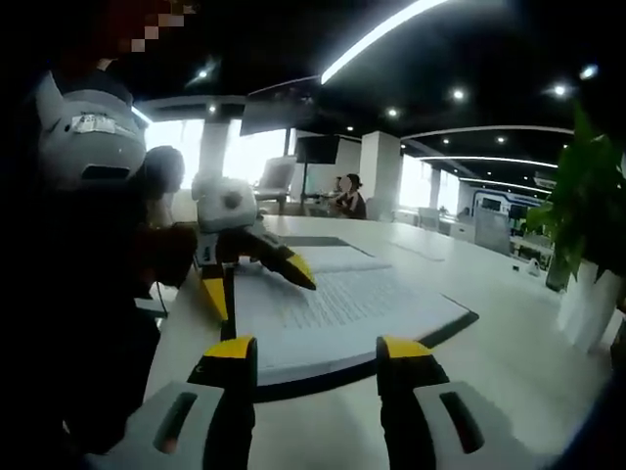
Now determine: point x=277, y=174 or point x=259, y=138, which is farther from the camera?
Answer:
Point x=259, y=138
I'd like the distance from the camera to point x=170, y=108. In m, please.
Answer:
2.80 m
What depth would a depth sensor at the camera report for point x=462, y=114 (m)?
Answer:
2.48 m
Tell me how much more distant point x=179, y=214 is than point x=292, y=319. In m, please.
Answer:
3.72 m
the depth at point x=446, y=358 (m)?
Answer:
0.15 m
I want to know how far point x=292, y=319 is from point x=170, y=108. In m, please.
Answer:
4.96 m
